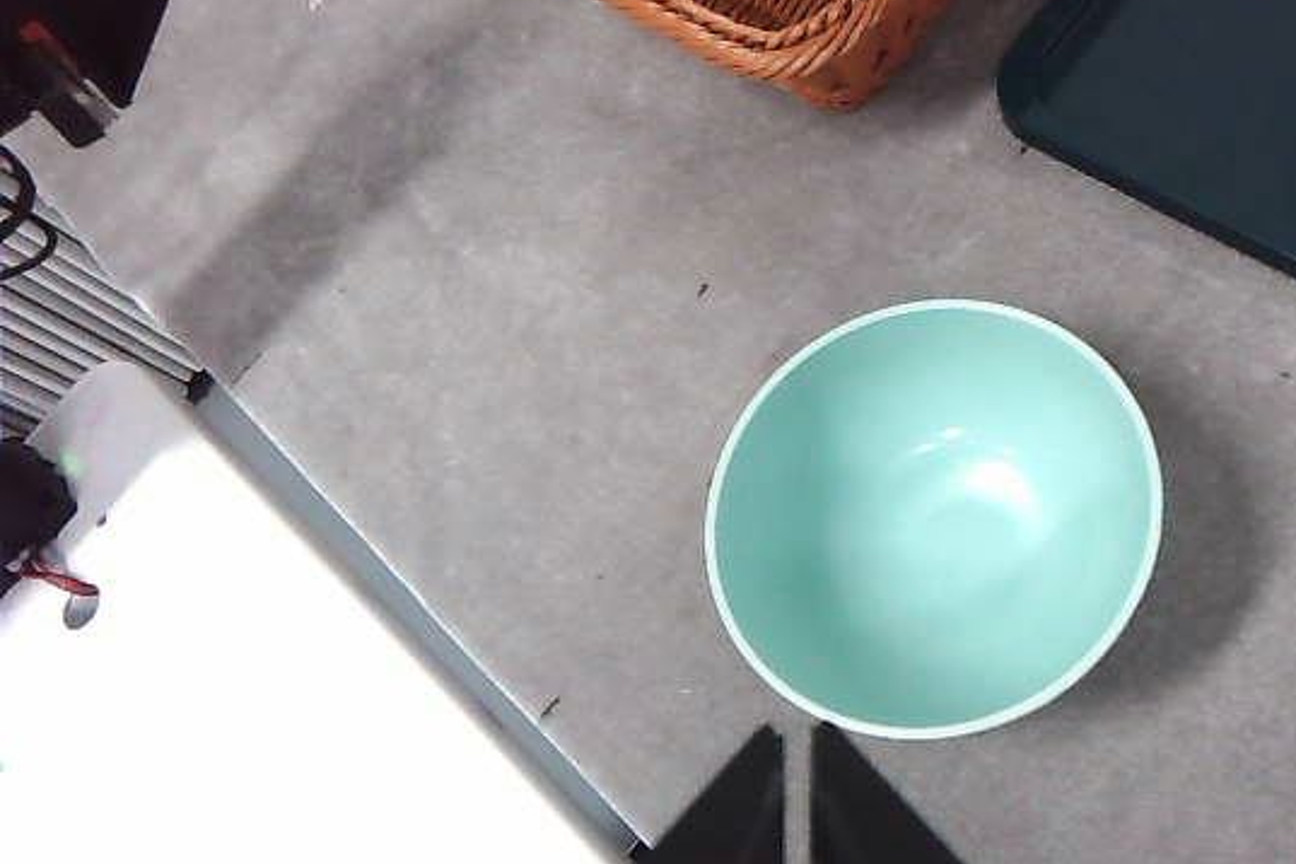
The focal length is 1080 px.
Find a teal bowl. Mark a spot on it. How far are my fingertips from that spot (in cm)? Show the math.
Where the fingertips would meet: at (800, 760), depth ≈ 12.3 cm
Teal bowl: at (930, 539), depth ≈ 32.8 cm
Ahead = object depth − fingertip depth = 32.8 − 12.3 = 20.5 cm
Right of the fingertips ≈ 4.1 cm
Down from the fingertips ≈ -1.7 cm
Straight-line distance = √(ahead² + right² + down²) = √(20.5² + 4.1² + (-1.7)²) = 21.0 cm
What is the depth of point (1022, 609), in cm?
31.0
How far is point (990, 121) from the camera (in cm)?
37.9
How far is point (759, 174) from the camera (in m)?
0.407
